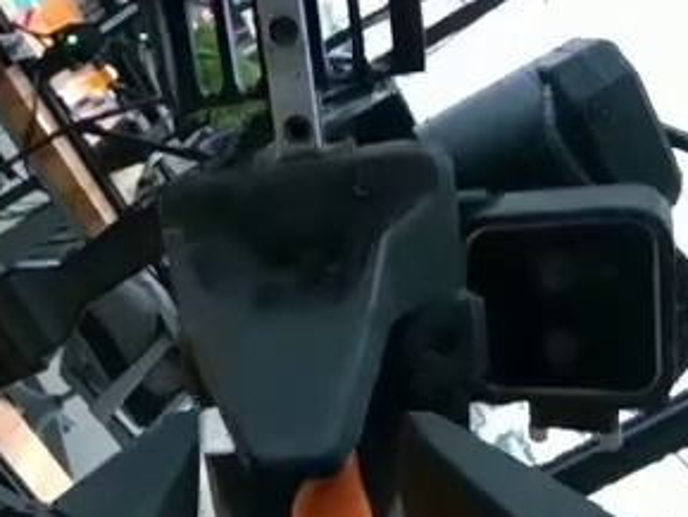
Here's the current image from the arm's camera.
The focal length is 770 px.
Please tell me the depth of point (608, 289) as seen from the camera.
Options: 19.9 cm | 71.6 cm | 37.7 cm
19.9 cm
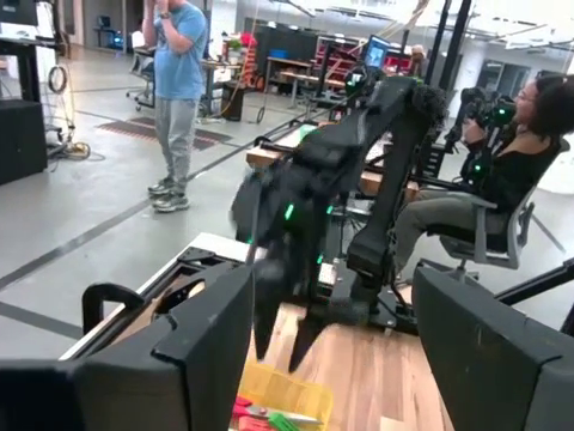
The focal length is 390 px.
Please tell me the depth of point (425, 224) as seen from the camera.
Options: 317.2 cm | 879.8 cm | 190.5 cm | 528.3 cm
190.5 cm
